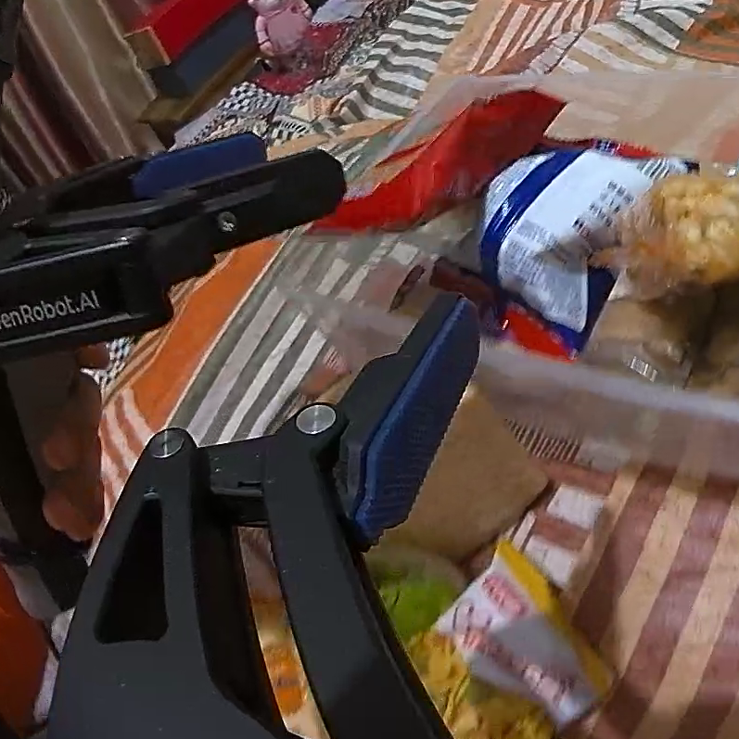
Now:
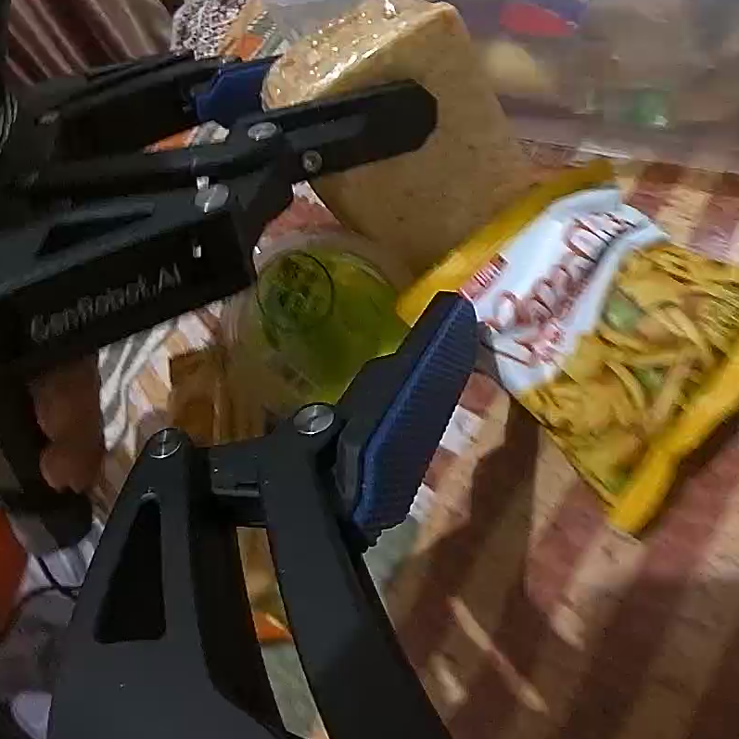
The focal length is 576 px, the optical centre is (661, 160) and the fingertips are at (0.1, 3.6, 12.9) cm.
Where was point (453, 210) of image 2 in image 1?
[484, 515]
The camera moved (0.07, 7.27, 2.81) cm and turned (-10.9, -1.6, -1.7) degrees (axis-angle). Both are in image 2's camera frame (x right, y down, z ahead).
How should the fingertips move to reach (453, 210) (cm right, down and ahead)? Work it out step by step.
Same point in image 1: (484, 515)
Lens distortion: too large to triangulate
Depth ~ 15.2 cm
Right of the camera ~ -5.7 cm
Down from the camera ~ 1.4 cm
Offset = (right, down, depth) - fingertips = (-5.7, 1.4, 15.2) - (0.1, 3.6, 12.9) = (-5.8, -2.2, 2.3) cm
Is that point where the fingertips would close? no
